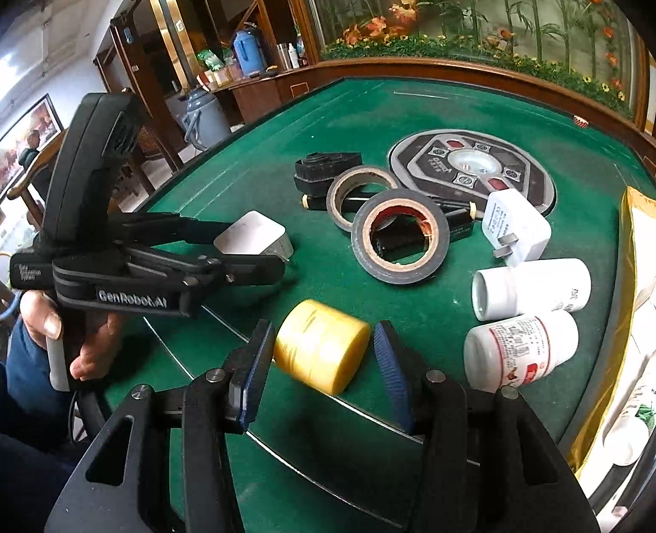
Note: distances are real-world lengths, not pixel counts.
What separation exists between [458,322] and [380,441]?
81 mm

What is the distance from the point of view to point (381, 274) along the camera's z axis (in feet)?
0.50

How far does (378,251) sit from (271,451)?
0.453 feet

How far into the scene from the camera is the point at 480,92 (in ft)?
1.35

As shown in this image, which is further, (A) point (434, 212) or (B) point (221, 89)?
(B) point (221, 89)

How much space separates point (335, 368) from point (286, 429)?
5.5cm

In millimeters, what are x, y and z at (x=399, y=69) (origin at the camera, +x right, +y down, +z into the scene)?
(348, -944, 955)

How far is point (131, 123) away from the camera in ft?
0.32

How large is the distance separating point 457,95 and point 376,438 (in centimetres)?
57.4

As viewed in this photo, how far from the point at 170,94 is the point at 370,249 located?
4.06 m

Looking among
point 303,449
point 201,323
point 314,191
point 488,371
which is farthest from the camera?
point 314,191

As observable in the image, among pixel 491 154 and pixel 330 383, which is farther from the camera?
pixel 491 154

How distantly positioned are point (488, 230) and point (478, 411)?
140mm

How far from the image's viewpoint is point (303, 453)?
11.1 centimetres

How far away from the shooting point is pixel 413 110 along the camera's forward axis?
0.36m

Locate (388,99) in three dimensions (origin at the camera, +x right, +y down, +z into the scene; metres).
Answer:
(0.118, -0.321, 0.419)

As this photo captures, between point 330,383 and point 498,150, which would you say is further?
point 498,150

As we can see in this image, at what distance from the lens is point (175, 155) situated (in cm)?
81.8

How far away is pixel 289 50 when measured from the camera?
3.692 ft

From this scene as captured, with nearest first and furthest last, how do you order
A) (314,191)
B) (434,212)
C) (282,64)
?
(434,212)
(314,191)
(282,64)

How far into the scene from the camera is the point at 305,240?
8.19 inches

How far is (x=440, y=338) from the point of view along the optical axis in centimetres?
13.5

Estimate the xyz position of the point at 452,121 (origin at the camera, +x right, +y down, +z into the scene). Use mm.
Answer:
(188, -216, 314)
